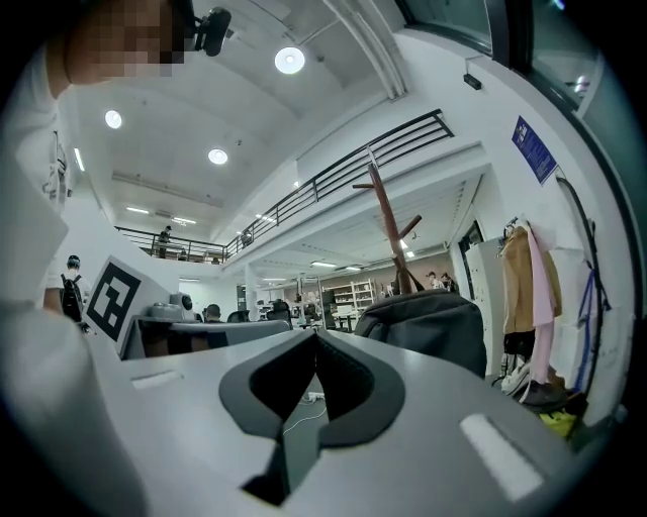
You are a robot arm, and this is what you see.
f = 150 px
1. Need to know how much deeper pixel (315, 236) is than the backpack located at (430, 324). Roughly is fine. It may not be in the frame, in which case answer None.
Pixel (315, 236) is farther by 2.7 metres.
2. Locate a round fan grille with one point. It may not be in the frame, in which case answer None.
None
